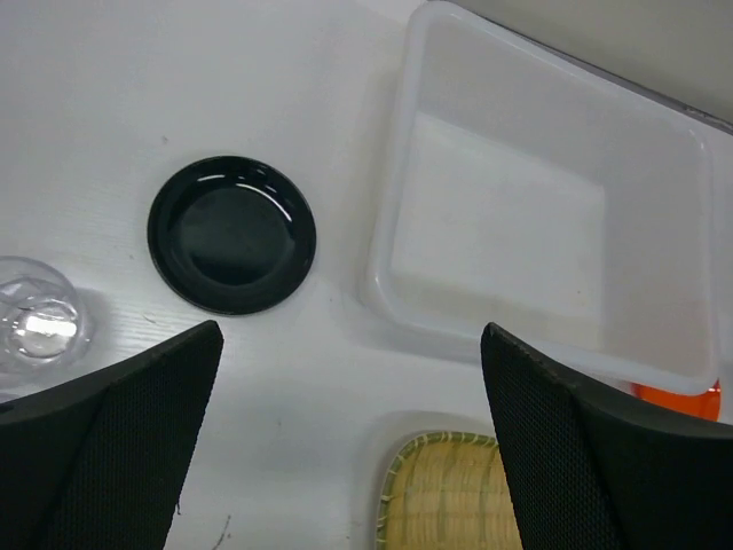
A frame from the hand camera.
- I'm about to grab the black plate. How wide is it?
- Approx. 0.148 m
- I'm wondering how far the black plate seen at x=230, y=224 is from the tan bamboo tray seen at x=447, y=501.
- Approx. 0.347 m
